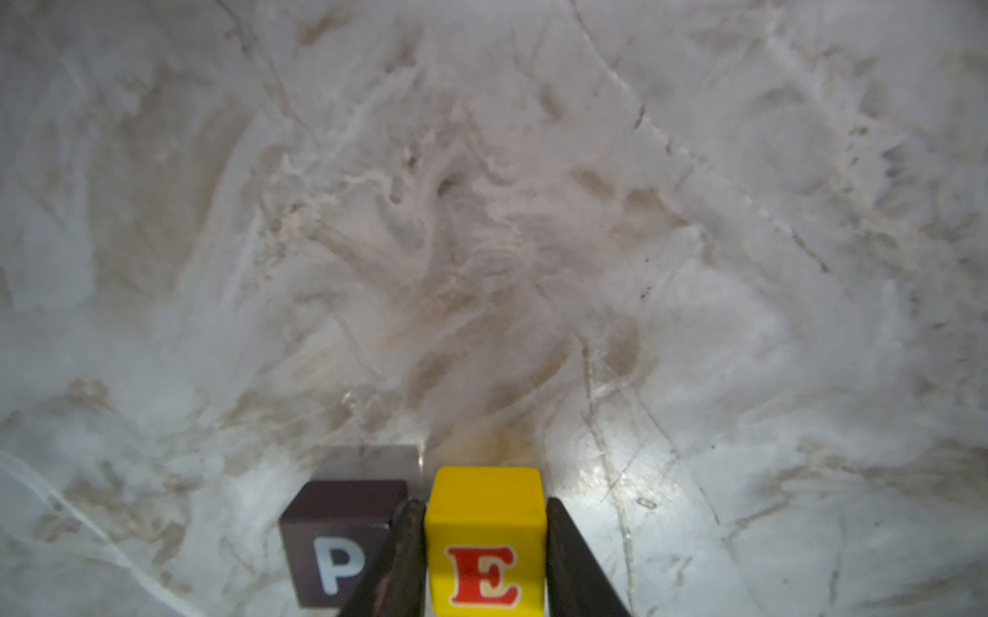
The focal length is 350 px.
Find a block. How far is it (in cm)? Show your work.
Location: (485, 515)
Edges: (426, 541), (545, 541)
Span in pixels = 545 - 426 = 119 px
True span ≈ 2.8 cm
Depth = focal length × true span / span in pixels = 350 × 2.8 / 119 = 8.2 cm
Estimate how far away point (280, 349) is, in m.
0.093
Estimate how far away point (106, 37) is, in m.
0.076
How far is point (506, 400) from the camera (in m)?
0.094
